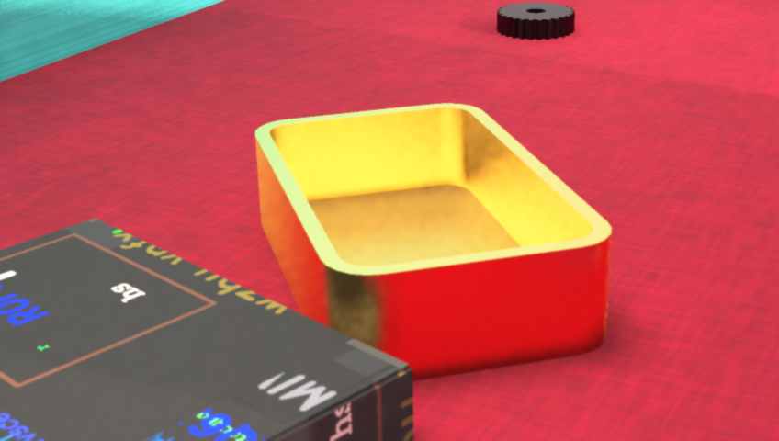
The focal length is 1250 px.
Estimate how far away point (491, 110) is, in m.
0.504
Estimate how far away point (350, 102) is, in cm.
51.9
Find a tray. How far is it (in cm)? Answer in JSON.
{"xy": [426, 212], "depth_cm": 39.9}
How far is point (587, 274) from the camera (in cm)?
30.9
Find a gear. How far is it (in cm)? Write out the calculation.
Position in the image: (536, 20)
Edges: (497, 21), (574, 21)
Span in the image = 574 - 497 = 77 px
Real span ≈ 3.8 cm
Distance = focal length · real span / span in the image = 1250 · 3.8 / 77 = 61.7 cm
